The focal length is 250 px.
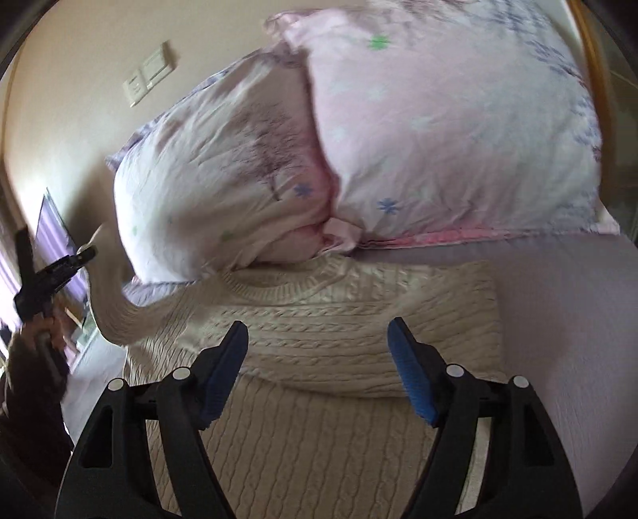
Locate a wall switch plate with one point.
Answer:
[149, 76]

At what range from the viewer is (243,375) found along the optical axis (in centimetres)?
22.6

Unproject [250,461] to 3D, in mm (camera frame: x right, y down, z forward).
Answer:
(-55, 166, 148)

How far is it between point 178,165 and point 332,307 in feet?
0.956

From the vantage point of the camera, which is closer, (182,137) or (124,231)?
(182,137)

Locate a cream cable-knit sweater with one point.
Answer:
(319, 331)

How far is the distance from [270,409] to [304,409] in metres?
0.032

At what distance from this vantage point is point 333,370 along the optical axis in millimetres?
200

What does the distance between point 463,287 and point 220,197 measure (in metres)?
0.319

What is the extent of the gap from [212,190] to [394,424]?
342 mm

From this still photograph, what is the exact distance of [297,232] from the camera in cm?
33.2

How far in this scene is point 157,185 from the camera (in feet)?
1.049

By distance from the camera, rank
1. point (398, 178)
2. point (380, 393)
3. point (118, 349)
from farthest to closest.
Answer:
1. point (118, 349)
2. point (398, 178)
3. point (380, 393)

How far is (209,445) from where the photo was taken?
16.6 centimetres

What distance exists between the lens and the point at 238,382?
220 millimetres

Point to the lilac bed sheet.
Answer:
[558, 319]

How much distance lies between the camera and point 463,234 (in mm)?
265

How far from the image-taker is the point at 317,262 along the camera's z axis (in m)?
0.321

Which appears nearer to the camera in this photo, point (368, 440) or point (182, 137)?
point (368, 440)

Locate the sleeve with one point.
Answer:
(107, 304)

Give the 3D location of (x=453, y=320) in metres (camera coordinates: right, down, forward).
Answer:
(0.122, 0.053, 0.191)
